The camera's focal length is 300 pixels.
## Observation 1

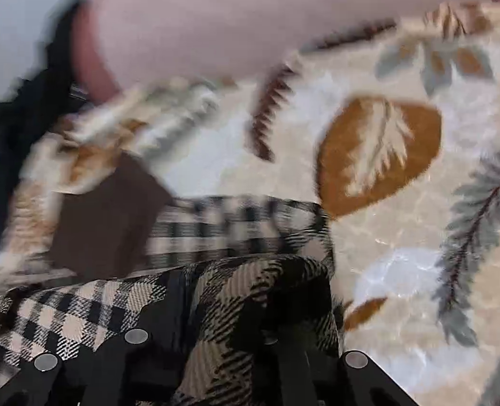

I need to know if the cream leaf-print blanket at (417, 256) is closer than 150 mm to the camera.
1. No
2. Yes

1

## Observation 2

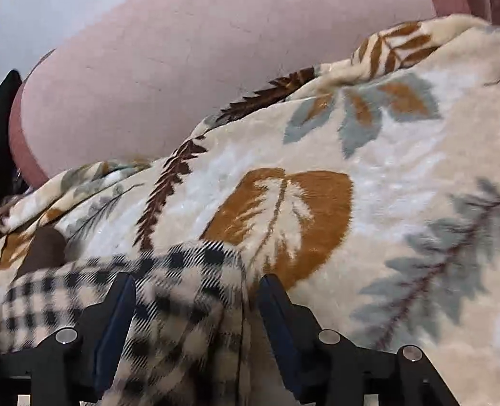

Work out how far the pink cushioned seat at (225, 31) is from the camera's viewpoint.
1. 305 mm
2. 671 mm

1

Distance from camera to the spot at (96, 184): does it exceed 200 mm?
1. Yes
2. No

1

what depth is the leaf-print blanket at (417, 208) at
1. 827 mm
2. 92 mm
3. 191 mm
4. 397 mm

3

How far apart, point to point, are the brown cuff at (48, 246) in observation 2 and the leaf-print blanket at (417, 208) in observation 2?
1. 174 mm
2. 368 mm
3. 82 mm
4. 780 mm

2

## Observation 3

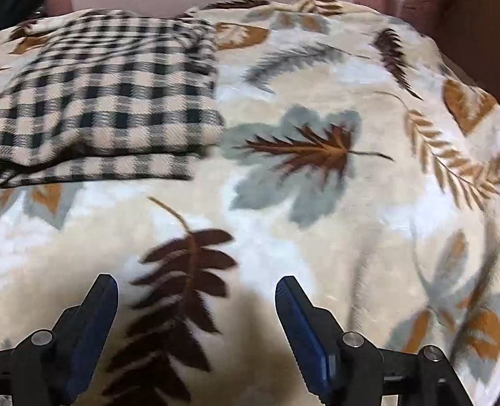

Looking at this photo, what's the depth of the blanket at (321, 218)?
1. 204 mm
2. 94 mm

1

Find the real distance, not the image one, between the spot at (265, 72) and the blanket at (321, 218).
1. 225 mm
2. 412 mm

1

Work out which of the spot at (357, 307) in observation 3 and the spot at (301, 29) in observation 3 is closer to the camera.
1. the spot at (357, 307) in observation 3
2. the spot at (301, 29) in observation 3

1

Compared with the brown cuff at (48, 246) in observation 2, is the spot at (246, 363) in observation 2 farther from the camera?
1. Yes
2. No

2

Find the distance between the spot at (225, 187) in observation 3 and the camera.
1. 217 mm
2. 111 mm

1

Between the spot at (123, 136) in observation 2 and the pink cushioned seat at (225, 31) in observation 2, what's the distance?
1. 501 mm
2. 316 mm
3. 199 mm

3

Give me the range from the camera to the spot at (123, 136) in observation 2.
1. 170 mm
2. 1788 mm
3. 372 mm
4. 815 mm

3

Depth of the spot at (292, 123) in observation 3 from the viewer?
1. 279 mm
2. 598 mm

1

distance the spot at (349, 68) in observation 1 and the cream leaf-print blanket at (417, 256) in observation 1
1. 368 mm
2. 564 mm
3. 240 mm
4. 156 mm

3

